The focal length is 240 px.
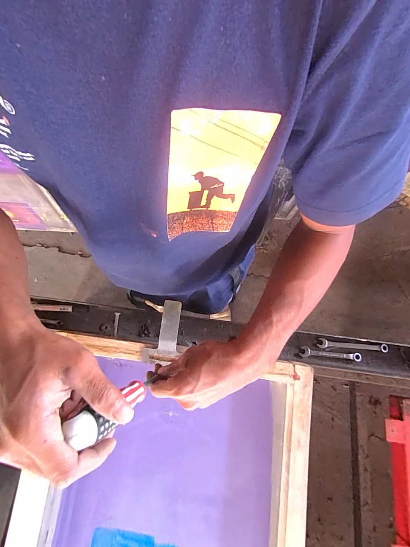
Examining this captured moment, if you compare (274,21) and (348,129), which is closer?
(274,21)

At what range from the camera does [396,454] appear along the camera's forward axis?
0.499 metres

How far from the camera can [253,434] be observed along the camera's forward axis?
424 millimetres

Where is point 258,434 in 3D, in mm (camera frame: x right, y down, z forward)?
(92, 280, 423)

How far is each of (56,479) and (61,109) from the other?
25.7 centimetres

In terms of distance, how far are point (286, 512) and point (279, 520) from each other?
4.5 centimetres

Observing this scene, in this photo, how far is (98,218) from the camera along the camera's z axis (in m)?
0.256

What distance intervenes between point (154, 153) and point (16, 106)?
0.308 feet

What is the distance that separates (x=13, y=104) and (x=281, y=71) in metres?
0.177

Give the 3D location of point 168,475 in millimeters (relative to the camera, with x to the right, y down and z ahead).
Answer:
(-64, 347, 419)

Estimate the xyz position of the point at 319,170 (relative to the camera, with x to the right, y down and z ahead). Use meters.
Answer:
(0.106, -0.095, 0.224)

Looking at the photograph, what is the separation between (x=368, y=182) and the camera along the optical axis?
22.6 cm

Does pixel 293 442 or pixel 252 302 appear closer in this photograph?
pixel 293 442

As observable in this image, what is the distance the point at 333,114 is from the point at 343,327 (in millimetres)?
1342

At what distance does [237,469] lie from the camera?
417 millimetres

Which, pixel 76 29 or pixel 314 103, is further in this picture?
pixel 314 103

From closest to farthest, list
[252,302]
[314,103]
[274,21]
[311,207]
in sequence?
[274,21], [314,103], [311,207], [252,302]

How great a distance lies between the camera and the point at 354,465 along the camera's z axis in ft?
3.412

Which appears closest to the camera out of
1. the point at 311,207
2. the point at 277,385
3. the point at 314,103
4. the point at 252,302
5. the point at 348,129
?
the point at 314,103

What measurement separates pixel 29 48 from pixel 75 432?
10.06 inches

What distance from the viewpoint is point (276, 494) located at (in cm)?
40.9

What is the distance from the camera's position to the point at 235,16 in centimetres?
13.1

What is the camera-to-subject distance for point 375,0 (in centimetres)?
12.2
